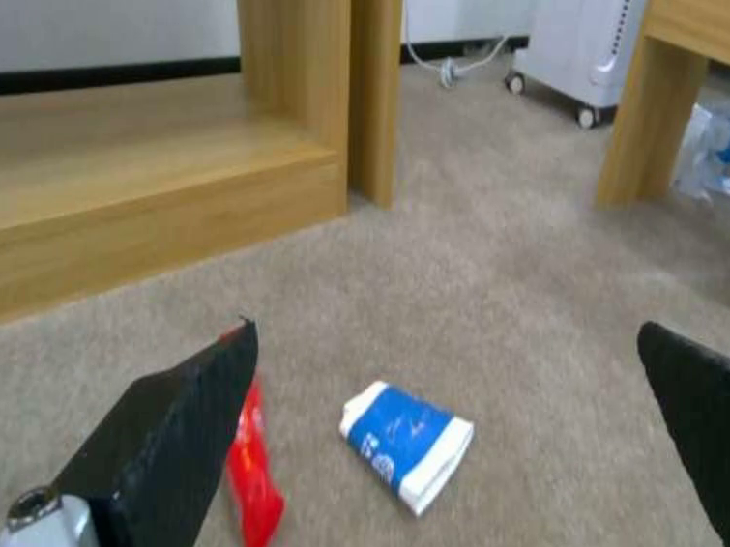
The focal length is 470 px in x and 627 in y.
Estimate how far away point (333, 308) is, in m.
0.632
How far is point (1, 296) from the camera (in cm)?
54.4
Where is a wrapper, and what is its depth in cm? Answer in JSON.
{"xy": [255, 477], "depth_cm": 40.8}
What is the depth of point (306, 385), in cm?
53.4
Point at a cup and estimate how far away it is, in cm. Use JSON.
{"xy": [408, 443], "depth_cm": 47.3}
